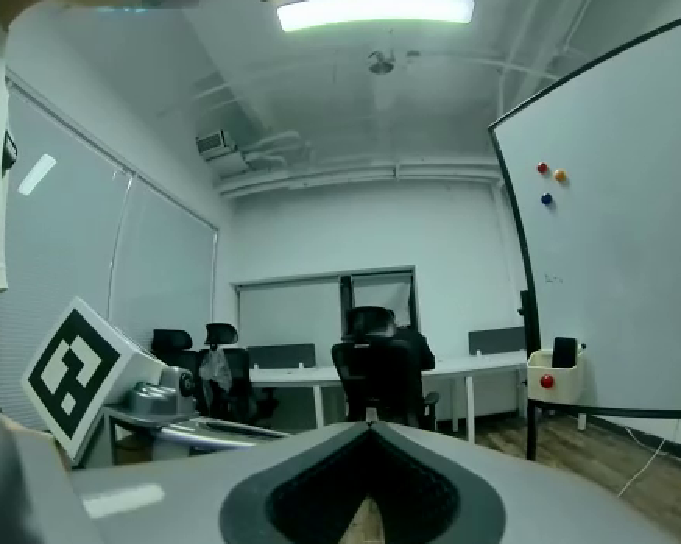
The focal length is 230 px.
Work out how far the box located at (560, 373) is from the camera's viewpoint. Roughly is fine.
0.3 meters

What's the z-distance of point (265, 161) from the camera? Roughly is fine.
2.6 meters

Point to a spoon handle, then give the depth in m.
no spoon handle in this image

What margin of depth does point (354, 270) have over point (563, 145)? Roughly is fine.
2.2 meters

